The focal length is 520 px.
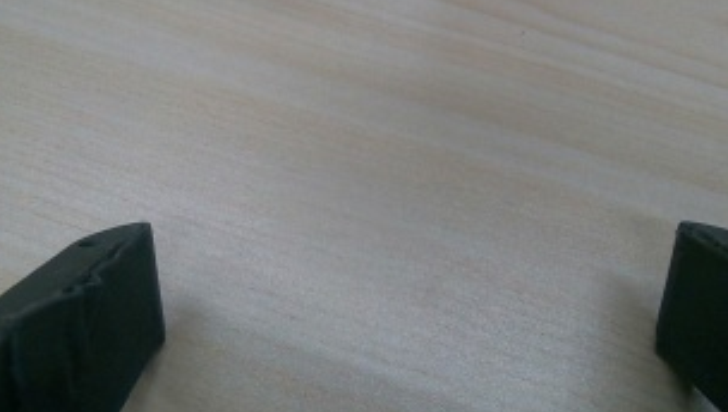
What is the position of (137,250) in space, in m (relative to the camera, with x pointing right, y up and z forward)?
(-0.033, -0.006, 0.075)

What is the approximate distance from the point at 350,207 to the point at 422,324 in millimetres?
29

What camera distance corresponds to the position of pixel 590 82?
0.125 m

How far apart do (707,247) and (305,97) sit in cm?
8.6

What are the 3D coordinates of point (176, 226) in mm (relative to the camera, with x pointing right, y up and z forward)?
(-39, -4, 108)

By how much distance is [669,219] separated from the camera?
0.110 meters

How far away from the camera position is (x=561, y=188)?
11.3cm

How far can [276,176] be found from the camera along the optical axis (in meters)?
0.114

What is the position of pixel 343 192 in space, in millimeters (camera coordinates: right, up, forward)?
(-4, 3, 112)

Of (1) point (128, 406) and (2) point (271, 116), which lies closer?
(1) point (128, 406)

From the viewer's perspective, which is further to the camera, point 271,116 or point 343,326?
point 271,116

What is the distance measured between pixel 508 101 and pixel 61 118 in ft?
0.345

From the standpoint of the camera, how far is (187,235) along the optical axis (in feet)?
0.352

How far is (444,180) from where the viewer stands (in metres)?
0.114

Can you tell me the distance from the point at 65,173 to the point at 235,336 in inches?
2.15

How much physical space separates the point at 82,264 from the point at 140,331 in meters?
0.015

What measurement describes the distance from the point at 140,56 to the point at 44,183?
0.127 ft

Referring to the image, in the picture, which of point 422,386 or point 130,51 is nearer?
point 422,386

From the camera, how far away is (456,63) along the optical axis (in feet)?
0.419

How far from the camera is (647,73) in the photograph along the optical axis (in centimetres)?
12.6

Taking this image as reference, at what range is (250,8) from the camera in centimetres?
13.6
